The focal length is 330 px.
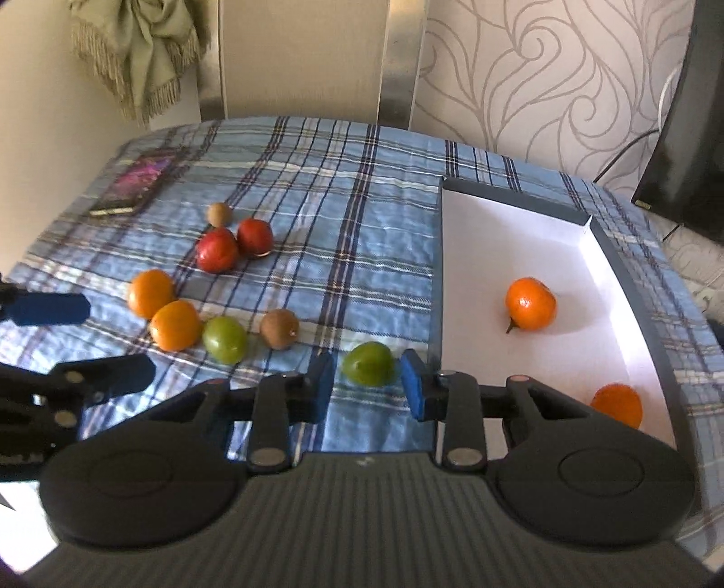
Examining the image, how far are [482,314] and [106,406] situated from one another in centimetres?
25.8

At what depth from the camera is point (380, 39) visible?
1.369 feet

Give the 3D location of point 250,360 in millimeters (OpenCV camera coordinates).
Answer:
(-71, 50, 192)

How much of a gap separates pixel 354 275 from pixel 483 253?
114 mm

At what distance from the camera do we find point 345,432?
0.161 m

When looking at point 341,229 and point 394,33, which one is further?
point 394,33

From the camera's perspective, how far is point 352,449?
15.4 cm

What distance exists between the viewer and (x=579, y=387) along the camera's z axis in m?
0.188

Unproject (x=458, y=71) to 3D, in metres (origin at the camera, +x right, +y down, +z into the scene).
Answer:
(0.154, -0.348, 0.476)

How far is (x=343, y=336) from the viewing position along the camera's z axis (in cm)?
21.3

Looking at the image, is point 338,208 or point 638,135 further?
point 638,135

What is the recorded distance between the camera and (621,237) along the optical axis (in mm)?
347

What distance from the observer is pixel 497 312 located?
232mm

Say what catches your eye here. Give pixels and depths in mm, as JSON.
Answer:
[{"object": "grey box", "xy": [633, 289], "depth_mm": 214}]

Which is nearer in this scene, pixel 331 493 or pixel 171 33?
pixel 331 493

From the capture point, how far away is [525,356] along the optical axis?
205mm

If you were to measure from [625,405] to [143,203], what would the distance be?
45.4 centimetres

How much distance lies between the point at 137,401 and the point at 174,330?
0.051 meters
